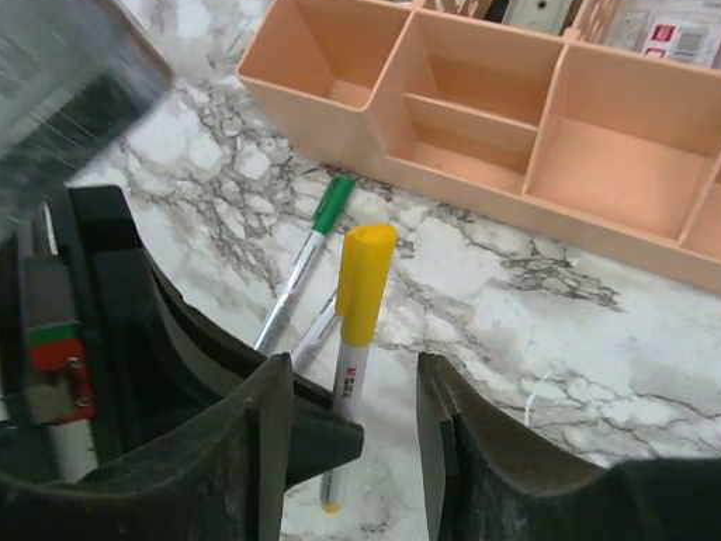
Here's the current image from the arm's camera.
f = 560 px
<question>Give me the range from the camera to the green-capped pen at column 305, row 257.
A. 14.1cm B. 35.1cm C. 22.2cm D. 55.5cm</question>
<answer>B</answer>
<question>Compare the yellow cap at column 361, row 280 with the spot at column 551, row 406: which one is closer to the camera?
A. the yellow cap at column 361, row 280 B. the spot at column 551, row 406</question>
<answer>A</answer>
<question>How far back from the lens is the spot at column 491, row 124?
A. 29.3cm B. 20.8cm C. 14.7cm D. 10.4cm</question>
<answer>A</answer>
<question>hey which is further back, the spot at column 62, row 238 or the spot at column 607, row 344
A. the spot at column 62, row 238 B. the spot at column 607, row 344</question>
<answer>B</answer>
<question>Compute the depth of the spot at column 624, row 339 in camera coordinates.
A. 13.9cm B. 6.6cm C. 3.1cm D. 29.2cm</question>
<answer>D</answer>
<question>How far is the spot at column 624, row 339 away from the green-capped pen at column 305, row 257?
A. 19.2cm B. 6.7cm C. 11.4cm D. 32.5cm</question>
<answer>A</answer>
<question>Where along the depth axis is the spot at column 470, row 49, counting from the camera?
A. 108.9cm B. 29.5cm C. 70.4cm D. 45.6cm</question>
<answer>B</answer>
